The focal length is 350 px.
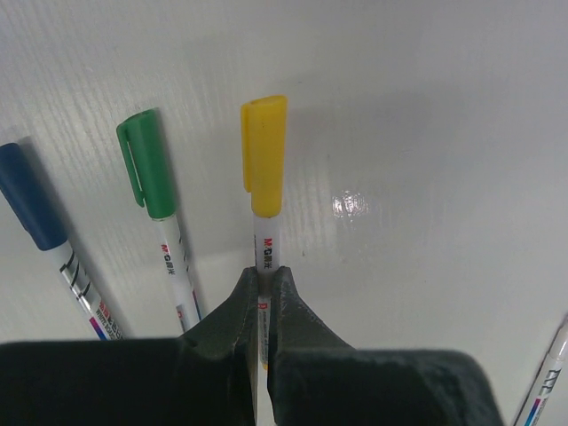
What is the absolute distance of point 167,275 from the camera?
161 millimetres

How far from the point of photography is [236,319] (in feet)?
0.298

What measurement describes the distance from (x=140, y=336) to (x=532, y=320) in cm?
24.2

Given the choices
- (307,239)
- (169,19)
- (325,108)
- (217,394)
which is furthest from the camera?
(307,239)

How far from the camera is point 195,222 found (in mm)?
154

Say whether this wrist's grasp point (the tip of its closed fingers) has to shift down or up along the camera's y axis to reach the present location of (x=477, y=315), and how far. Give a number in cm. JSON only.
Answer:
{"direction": "down", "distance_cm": 3.7}

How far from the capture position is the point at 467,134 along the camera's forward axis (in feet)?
0.539

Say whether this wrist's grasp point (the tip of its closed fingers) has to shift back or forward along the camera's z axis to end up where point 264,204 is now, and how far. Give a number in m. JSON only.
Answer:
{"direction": "back", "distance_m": 0.023}

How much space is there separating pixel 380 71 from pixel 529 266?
0.153 meters

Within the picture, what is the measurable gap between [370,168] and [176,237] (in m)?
0.093

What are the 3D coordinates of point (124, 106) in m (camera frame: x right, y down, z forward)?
(-0.063, -0.042, 0.131)

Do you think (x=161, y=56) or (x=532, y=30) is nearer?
(x=161, y=56)

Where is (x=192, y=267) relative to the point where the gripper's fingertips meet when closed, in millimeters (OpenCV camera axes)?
(-37, -1, 14)

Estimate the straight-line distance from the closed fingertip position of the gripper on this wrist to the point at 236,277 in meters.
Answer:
0.027

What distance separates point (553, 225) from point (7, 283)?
0.919ft

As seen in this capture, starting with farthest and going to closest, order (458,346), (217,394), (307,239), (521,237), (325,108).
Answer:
(458,346) > (521,237) > (307,239) > (325,108) > (217,394)

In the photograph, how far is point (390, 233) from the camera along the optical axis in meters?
0.177

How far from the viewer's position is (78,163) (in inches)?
5.32

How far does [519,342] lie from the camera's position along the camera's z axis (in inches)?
9.10

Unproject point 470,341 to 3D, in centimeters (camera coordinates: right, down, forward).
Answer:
(11.8, 8.1, 22.1)

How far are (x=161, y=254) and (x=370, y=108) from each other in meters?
0.113

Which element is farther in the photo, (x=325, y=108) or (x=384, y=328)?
(x=384, y=328)

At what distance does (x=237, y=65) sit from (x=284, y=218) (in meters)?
0.069

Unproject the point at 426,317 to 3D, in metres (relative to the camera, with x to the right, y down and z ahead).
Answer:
(0.082, 0.060, 0.205)

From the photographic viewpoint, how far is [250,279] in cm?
12.5

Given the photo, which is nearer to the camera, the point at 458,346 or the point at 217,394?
the point at 217,394

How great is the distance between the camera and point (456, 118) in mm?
160
